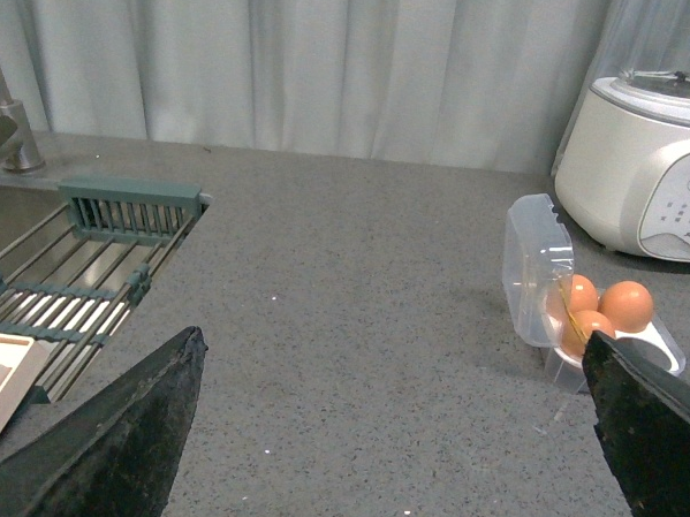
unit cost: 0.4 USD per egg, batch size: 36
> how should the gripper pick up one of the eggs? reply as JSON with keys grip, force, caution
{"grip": "close evenly around the widest part of one egg", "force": "very light", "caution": "shell cracks easily, so keep clear of the neighbouring eggs and the open lid"}
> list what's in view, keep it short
eggs in container, white appliance, sink rack, faucet, curtain, grey countertop, gripper fingers
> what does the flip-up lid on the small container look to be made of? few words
clear plastic
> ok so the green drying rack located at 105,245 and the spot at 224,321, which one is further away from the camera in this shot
green drying rack located at 105,245
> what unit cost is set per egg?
The unit cost is 0.4 USD per egg.
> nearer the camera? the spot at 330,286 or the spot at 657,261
spot at 330,286
